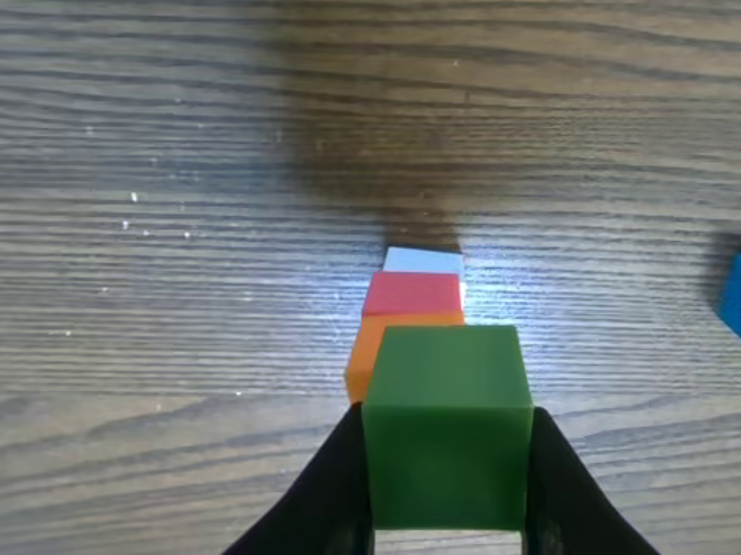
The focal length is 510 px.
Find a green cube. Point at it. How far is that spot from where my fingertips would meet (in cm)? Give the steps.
Where the fingertips would meet: at (448, 436), depth ≈ 9.9 cm
Green cube: at (446, 408), depth ≈ 8.3 cm
Ahead = object depth - fingertip depth = 8.3 - 9.9 = -1.6 cm
Right of the fingertips ≈ 0.0 cm
Down from the fingertips ≈ -1.0 cm
Distance = √(ahead² + right² + down²) = √((-1.6)² + 0.0² + (-1.0)²) = 1.9 cm
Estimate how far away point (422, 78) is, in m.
0.16
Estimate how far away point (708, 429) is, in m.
0.21
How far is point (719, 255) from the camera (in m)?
0.18
